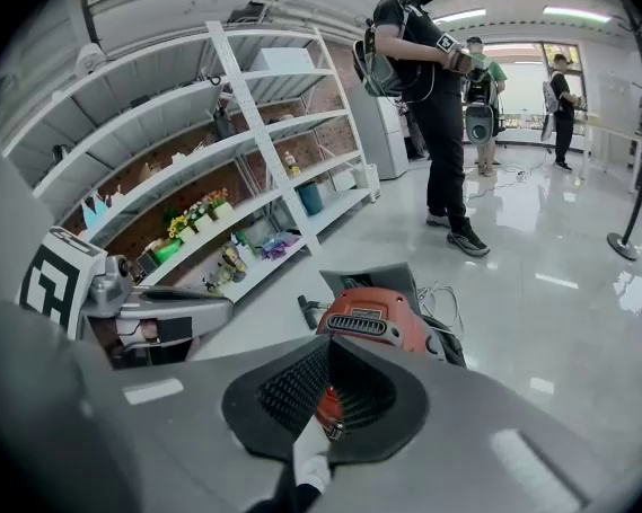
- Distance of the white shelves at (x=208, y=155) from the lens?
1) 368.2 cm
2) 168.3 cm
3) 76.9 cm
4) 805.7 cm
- 3
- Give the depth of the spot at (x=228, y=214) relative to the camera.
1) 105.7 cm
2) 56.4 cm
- 1
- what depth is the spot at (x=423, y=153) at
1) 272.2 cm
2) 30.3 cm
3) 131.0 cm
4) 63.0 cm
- 1
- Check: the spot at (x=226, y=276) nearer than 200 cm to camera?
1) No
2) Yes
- 2
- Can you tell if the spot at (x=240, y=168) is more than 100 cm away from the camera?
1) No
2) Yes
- 2
